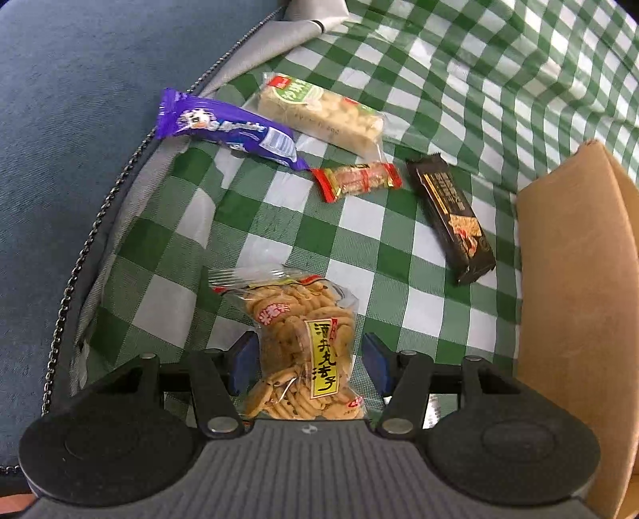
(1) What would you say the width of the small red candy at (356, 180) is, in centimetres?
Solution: 2.4 cm
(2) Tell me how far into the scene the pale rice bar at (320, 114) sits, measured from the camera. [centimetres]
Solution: Somewhere near 21.5 cm.
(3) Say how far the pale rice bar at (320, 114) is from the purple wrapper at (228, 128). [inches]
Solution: Best guess: 3.2 in.
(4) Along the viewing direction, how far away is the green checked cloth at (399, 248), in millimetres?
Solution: Approximately 219 mm.
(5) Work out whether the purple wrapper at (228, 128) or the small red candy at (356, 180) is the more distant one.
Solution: The farther one is the small red candy.
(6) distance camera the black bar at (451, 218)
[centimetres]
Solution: Depth: 22.0 cm.
